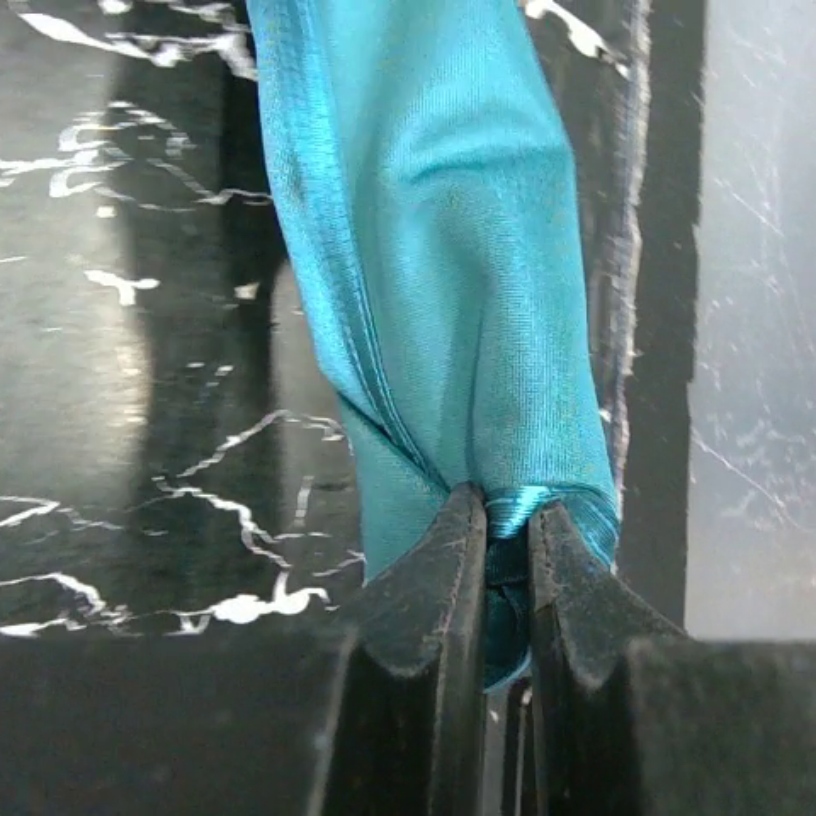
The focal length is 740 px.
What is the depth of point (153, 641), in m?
0.034
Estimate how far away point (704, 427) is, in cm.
37.9
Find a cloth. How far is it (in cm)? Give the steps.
Position in the image: (419, 153)
Opposite edges: (314, 348), (586, 314)
Apparent size = sqrt((586 - 314)**2 + (348 - 314)**2) = 274 px
Physical size ~ 5.3 cm
Depth = focal length * physical size / apparent size = 740 * 5.3 / 274 = 14.3 cm
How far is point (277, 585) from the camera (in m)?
0.232
